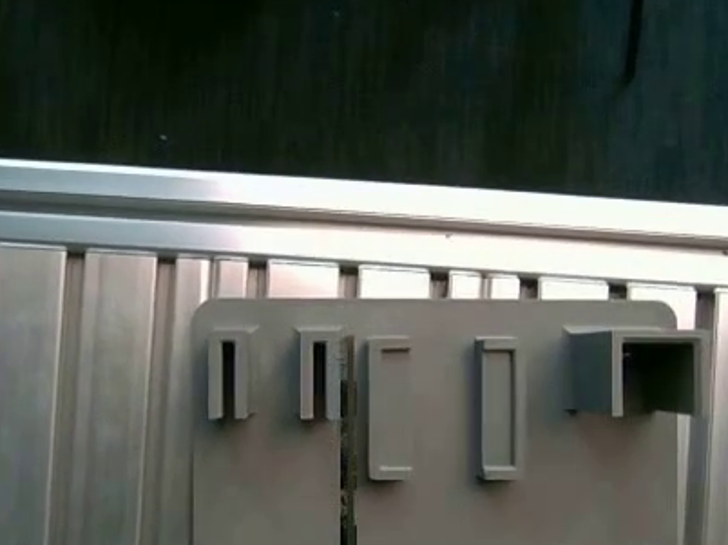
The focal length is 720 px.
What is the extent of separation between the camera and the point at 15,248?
299mm

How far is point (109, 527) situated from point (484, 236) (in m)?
0.206

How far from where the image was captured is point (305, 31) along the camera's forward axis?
3.865ft

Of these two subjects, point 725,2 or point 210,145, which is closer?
point 210,145

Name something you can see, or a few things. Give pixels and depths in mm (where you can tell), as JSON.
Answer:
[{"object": "ram", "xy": [344, 484]}, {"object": "grey tray", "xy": [267, 516], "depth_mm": 292}]

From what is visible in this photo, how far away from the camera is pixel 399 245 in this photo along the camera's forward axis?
1.047 ft

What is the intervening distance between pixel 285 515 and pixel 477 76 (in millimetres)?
1016

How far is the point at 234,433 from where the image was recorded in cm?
29.5

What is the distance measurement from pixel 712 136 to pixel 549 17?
32.7cm

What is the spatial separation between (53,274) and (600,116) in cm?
107.5

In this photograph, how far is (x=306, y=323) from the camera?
0.304 meters

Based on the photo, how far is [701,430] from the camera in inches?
12.75

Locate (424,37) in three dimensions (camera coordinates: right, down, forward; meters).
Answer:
(0.094, -0.372, 1.198)

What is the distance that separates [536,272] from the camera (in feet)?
1.063

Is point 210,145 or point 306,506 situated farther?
point 210,145

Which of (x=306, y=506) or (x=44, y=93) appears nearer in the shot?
(x=306, y=506)

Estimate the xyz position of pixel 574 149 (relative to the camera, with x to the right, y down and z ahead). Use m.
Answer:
(0.333, -0.193, 1.201)

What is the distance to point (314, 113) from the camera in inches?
45.70
